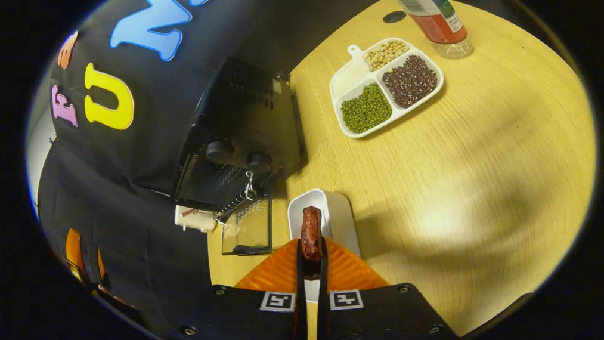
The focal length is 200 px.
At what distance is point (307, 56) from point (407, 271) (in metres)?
0.52

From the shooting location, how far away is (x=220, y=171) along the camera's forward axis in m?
0.53

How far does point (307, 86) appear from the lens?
0.37 m

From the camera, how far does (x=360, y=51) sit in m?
0.23

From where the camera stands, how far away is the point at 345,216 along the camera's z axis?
0.678 feet

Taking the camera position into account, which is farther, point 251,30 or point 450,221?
point 251,30

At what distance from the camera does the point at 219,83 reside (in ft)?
0.84

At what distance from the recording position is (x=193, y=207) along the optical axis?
0.43 metres

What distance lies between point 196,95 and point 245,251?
1.651 feet

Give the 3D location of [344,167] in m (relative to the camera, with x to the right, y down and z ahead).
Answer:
(0.056, -0.003, 0.248)

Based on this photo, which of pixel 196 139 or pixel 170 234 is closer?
pixel 196 139

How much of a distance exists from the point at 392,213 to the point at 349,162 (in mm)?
95

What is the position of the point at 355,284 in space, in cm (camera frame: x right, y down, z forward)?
(2.6, 6.6, 7.7)

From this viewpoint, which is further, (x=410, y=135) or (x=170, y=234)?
(x=170, y=234)

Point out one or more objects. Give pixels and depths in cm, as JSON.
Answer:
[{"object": "white tray", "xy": [336, 216], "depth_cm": 19.7}, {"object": "open oven", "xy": [241, 138], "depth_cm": 24.4}, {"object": "food", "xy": [310, 232], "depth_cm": 11.6}]

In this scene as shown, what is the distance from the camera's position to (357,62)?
24.0 centimetres

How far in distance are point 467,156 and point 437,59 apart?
0.456 feet

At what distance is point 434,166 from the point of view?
151 mm
